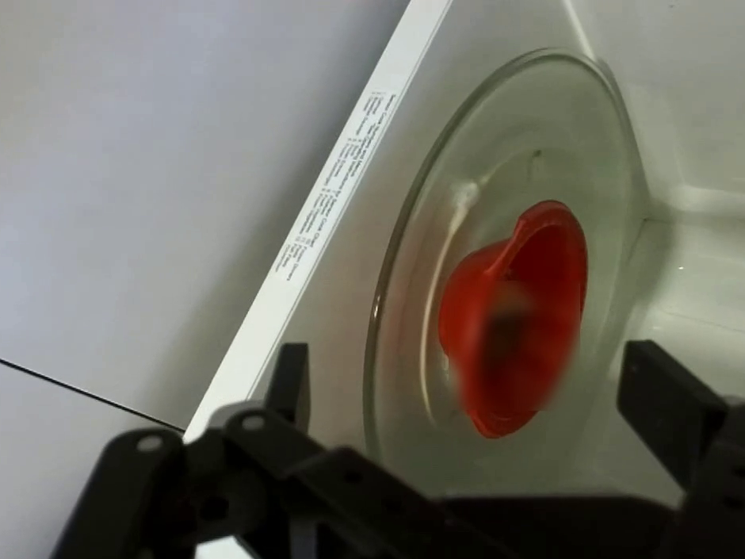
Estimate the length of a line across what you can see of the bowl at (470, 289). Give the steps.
Actual size ≈ 13.8 cm
Edges: (485, 437), (531, 207)
Size in the image = sqrt((531 - 485)^2 + (437 - 207)^2) = 235 px
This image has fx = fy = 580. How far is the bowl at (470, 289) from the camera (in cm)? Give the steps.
Distance = focal length * actual size / size in the image = 580 * 13.8 / 235 = 34.1 cm
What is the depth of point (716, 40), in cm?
40.0
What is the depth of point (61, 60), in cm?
25.2
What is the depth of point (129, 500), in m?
0.092
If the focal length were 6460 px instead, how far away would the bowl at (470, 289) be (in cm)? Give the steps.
Distance = focal length * actual size / size in the image = 6460 * 13.8 / 235 = 379.4 cm
